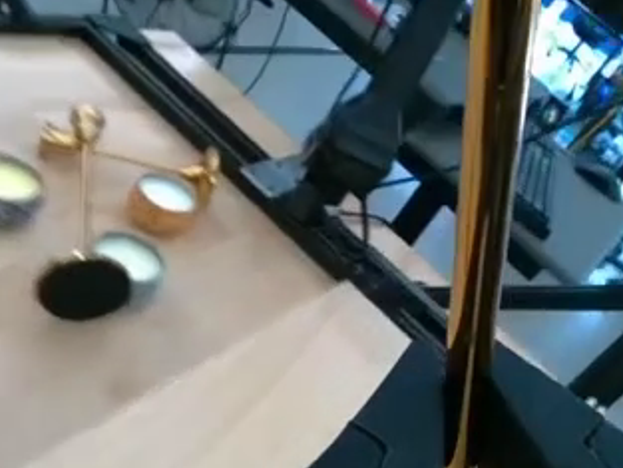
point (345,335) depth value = 42.1 cm
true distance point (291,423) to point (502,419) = 28.0 cm
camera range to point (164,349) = 53.8 cm
